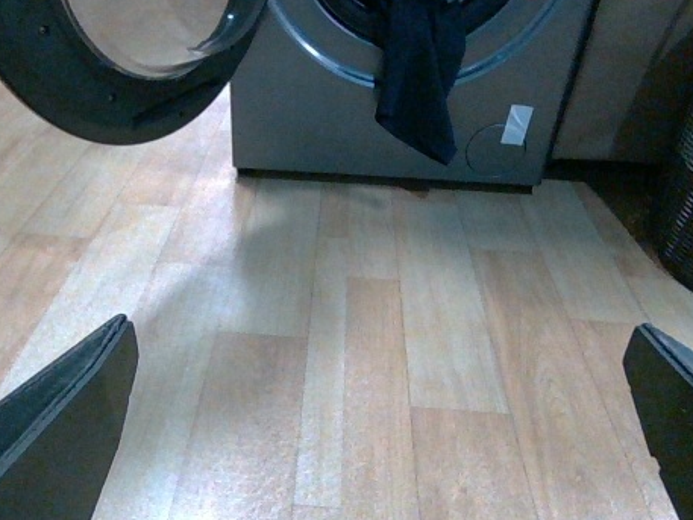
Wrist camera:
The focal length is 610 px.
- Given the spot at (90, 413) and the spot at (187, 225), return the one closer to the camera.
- the spot at (90, 413)
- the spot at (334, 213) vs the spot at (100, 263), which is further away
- the spot at (334, 213)
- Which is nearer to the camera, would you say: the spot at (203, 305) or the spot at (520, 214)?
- the spot at (203, 305)
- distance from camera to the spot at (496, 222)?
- 114.8 centimetres
